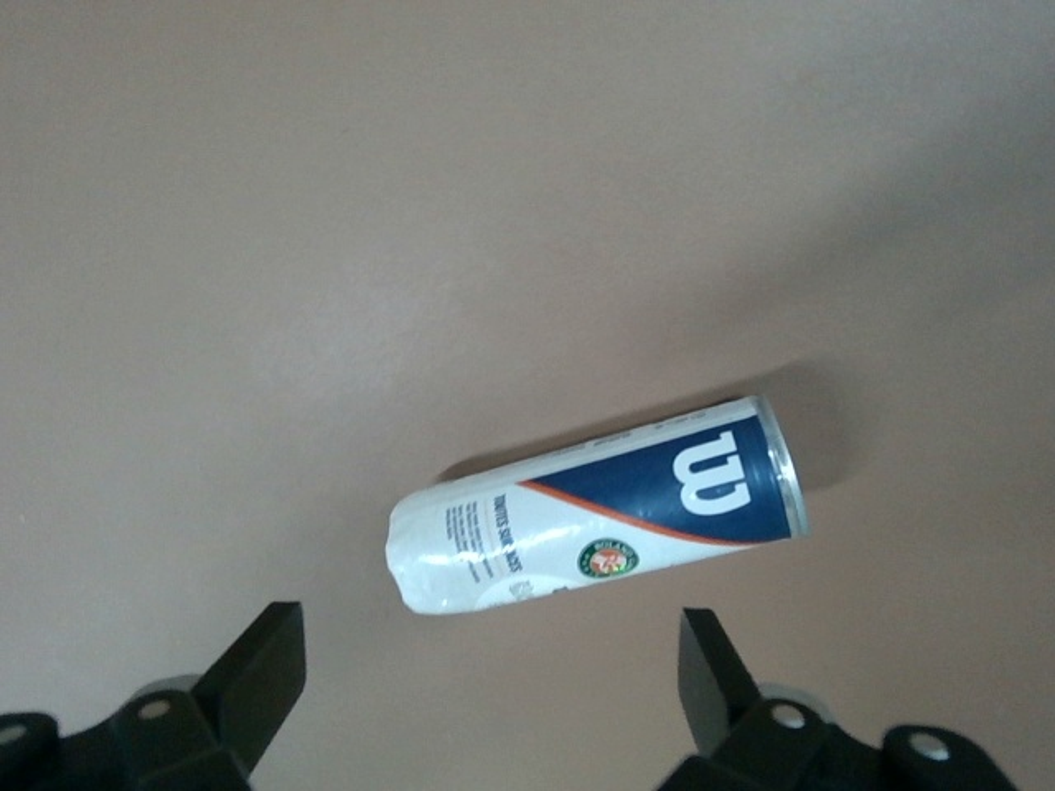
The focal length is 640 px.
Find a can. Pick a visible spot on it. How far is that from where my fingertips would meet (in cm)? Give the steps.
Where the fingertips would meet: at (492, 644), depth: about 16.4 cm
Can: at (689, 486), depth: about 29.9 cm
Ahead = object depth - fingertip depth = 29.9 - 16.4 = 13.5 cm
Right of the fingertips: about 8.4 cm
Down from the fingertips: about -2.3 cm
Straight-line distance = sqrt(ahead^2 + right^2 + down^2) = sqrt(13.5^2 + 8.4^2 + (-2.3)^2) = 16.1 cm
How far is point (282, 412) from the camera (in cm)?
40.2
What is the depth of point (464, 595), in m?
0.334
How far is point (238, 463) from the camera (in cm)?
41.9
